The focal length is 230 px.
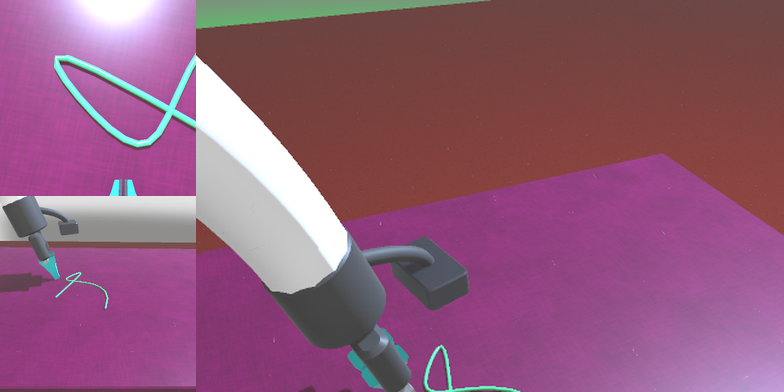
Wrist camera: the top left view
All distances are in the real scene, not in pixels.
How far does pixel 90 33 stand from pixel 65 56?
0.017 m

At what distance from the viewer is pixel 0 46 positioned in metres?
0.119

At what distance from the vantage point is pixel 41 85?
0.116 metres

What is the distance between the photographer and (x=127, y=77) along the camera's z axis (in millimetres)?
112

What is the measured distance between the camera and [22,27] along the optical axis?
0.391ft

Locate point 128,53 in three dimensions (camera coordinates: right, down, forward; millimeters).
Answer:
(15, -22, 113)

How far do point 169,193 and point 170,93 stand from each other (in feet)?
0.155

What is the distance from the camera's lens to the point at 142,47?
0.371 ft

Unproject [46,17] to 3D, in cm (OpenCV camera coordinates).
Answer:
(-2.5, -4.0, 11.9)

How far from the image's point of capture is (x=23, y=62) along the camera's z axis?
0.385 feet

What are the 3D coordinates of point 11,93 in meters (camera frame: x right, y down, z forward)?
(-0.041, -0.002, 0.116)

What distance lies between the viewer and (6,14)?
0.120m

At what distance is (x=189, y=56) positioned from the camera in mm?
111

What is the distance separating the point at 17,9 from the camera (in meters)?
0.120
